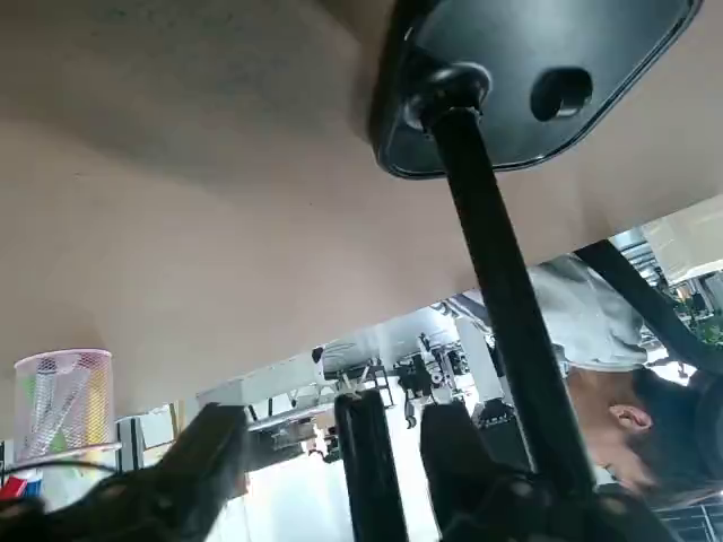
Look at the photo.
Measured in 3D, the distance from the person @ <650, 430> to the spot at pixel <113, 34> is 80.8cm.
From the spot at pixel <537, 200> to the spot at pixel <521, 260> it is 22.8cm.
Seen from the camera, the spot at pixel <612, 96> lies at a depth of 21.1cm.
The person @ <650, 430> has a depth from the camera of 66.8cm.
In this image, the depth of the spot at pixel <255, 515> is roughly 441.4cm.
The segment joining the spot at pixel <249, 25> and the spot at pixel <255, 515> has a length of 507.2cm.
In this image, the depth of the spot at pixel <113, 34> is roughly 14.2cm.
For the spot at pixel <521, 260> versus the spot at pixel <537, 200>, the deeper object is the spot at pixel <537, 200>.
